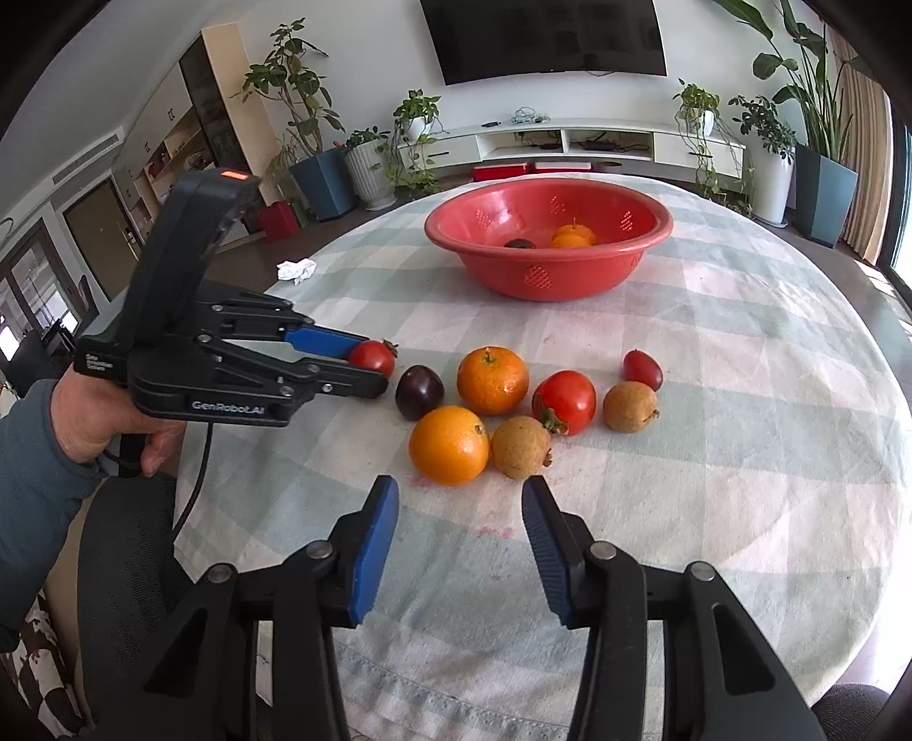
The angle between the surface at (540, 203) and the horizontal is 65 degrees.
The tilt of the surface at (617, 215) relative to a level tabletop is 67 degrees.
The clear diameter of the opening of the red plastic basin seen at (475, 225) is 19 cm.
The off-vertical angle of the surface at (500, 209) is 22 degrees.
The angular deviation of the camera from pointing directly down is 47 degrees.
